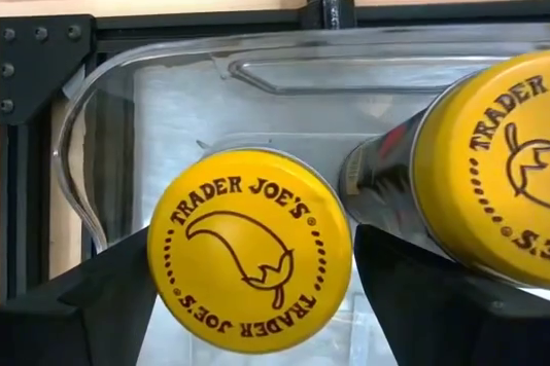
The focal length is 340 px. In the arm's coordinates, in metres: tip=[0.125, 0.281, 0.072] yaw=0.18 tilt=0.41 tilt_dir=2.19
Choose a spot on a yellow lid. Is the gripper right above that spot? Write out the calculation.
Yellow lid: pixel (248, 241)
Spot straight below the gripper: (262, 242)
Gap right in the image ~ 0.000 m
Gap up in the image ~ 0.006 m
Image right, in the arm's axes = (cos(yaw), sin(yaw)) = (cos(0.18), sin(0.18)) = (0.984, 0.179)
Image up, in the arm's axes = (-sin(yaw), cos(yaw)) = (-0.179, 0.984)
Move = gap right * image right + gap up * image up = 0.000 * (0.984, 0.179) + 0.006 * (-0.179, 0.984) = (-0.001, 0.006) m
Target = tip + move = (0.125, 0.281) + (-0.001, 0.006) = (0.124, 0.287) m
Length of the move = sqrt((-0.001)**2 + 0.006**2) = 0.006 m
Lined up (within 0.02 m)? 0.006 < 0.02, so yes
